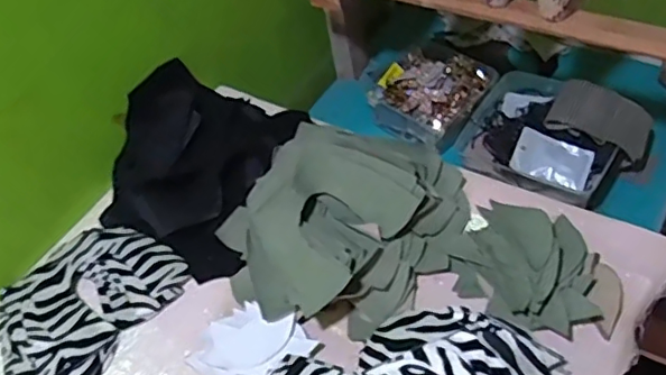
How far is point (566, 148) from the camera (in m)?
0.841
